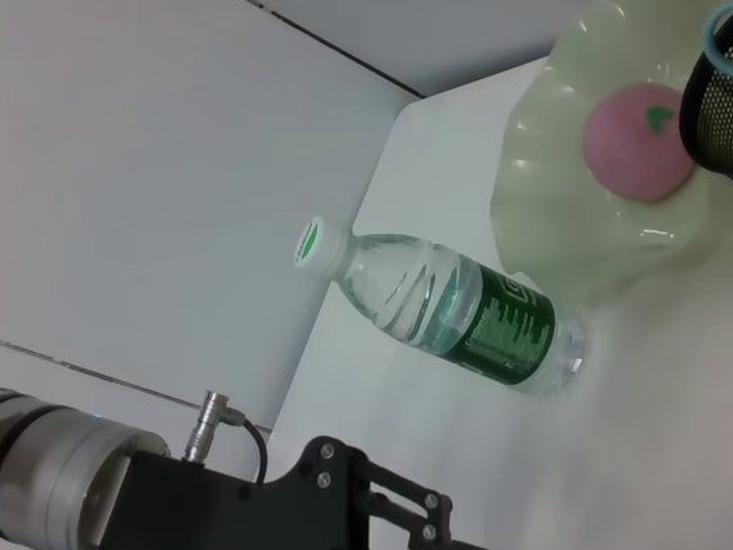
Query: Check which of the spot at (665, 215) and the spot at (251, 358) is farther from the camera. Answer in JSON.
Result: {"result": "spot at (251, 358)"}
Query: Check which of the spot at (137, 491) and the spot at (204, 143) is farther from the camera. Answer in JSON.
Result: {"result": "spot at (204, 143)"}
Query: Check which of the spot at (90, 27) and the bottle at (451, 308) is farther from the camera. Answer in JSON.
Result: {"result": "spot at (90, 27)"}
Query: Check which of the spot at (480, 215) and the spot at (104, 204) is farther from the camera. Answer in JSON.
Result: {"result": "spot at (104, 204)"}
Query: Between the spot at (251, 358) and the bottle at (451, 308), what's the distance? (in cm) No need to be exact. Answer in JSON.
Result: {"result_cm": 46}
